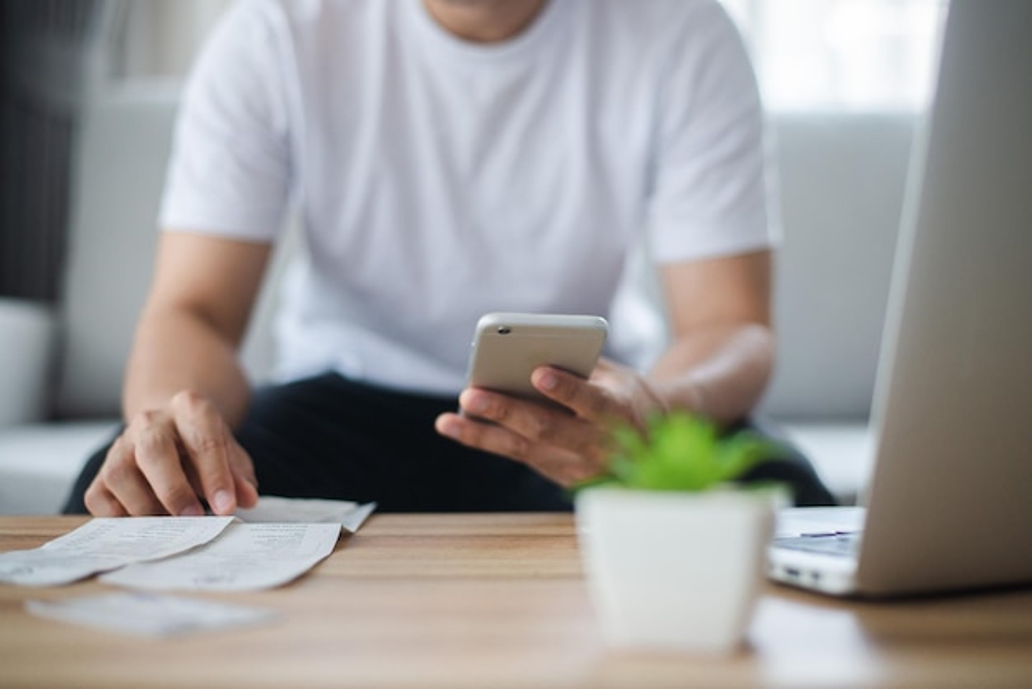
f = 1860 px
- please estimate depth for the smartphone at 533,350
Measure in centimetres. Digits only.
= 95.3
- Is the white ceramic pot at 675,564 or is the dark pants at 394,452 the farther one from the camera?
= dark pants
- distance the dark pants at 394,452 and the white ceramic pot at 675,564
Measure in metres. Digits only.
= 0.673
